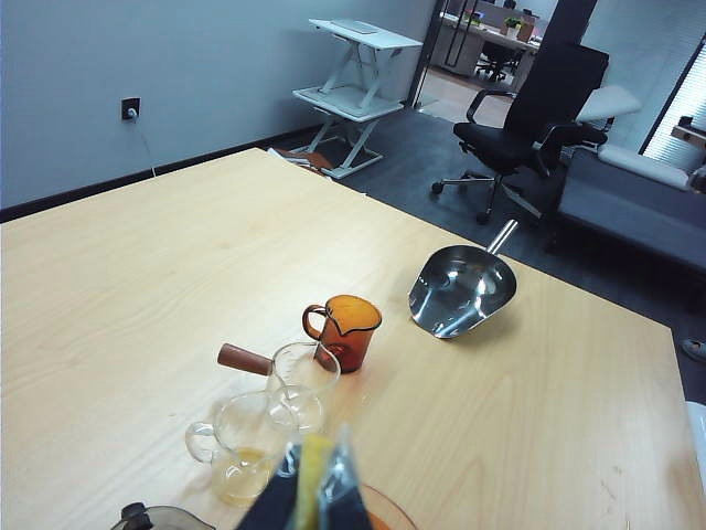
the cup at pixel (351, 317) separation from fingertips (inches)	16
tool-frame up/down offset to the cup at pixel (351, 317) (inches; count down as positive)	8
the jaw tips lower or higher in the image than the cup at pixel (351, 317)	lower
